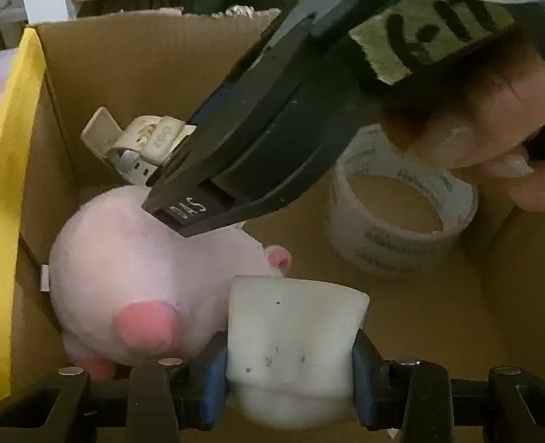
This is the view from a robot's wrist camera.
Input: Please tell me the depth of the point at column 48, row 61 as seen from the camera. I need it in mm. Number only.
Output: 188
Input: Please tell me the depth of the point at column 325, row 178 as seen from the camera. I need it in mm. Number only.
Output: 276
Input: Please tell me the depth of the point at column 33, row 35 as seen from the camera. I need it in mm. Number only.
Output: 172
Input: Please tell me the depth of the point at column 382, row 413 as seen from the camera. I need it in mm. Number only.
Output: 93
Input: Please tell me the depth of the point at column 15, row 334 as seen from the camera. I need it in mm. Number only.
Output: 124
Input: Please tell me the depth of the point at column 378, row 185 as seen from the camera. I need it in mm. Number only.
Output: 280
